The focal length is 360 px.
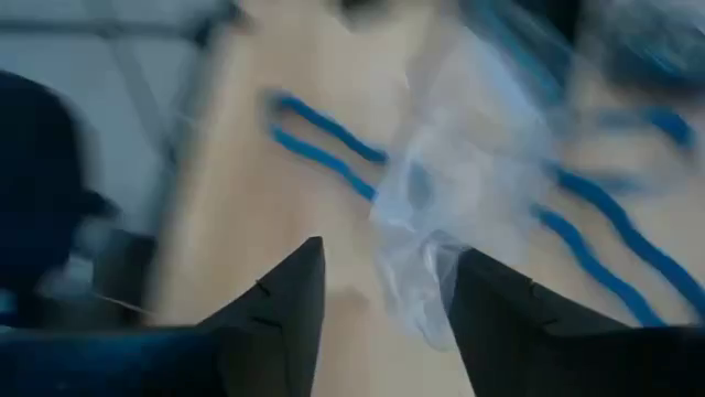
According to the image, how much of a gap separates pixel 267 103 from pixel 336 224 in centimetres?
13.1

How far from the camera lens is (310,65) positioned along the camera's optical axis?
13.21 inches

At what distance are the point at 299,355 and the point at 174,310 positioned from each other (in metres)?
0.188

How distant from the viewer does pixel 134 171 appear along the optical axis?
272 millimetres

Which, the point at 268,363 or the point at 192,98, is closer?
the point at 268,363

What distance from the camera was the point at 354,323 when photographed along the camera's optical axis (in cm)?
22.5

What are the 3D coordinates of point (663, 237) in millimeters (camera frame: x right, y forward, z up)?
(231, 260, -29)

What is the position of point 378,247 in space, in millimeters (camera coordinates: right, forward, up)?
(19, 250, -34)

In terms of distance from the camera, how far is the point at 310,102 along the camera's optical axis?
31.4 centimetres

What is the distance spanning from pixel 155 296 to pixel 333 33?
0.286 meters

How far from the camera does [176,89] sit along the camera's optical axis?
12.43 inches

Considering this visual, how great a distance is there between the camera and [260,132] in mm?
295

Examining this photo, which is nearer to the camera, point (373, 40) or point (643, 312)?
point (643, 312)

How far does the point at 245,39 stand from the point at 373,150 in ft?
0.600

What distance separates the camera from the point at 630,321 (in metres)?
0.231

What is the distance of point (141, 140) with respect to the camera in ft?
0.939

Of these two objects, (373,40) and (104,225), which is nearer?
(104,225)
